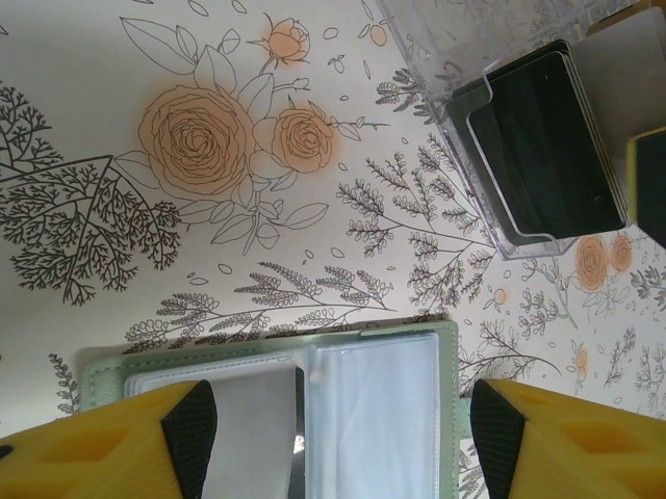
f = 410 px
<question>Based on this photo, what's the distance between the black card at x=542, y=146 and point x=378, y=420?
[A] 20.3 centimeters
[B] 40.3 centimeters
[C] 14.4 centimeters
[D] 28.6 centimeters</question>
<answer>C</answer>
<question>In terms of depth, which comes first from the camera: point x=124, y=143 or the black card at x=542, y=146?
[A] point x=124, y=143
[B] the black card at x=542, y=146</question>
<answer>A</answer>
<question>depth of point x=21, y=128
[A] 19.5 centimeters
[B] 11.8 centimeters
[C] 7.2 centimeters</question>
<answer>B</answer>
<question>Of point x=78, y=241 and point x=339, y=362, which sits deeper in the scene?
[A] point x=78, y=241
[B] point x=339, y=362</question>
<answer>B</answer>
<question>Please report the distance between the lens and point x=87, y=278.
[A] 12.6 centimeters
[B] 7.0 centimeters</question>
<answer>A</answer>
